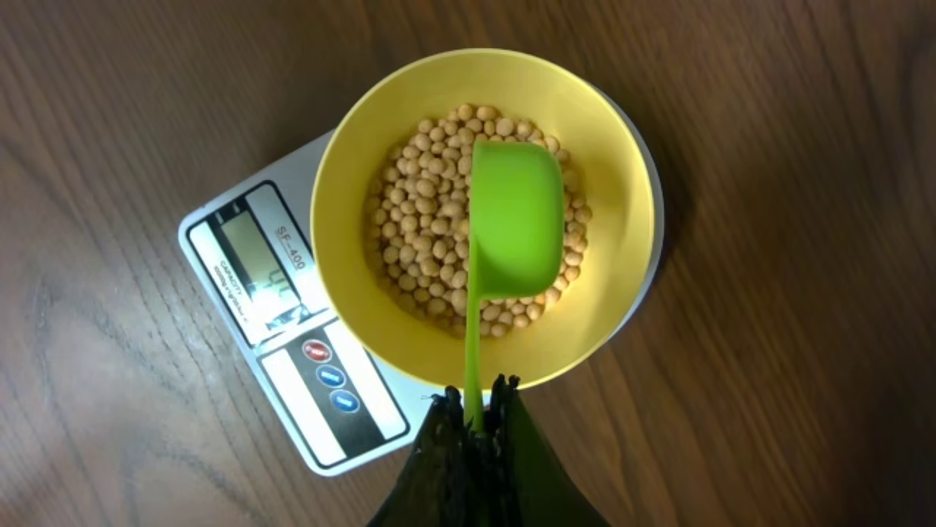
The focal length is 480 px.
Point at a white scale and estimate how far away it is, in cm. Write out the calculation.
Pixel: (348, 404)
Edge pixels: (250, 177), (375, 458)
Apparent size = √((375 − 250)² + (458 − 177)²) = 308 px
Real size ≈ 15.1 cm
Distance from the camera = focal length × real size ÷ apparent size = 480 × 15.1 ÷ 308 = 23.5 cm
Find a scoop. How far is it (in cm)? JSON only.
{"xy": [515, 258], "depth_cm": 11.6}
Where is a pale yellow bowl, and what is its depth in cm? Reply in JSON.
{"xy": [505, 79], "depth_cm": 17.3}
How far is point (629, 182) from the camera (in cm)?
16.6
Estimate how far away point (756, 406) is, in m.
0.254
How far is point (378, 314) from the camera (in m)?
0.183
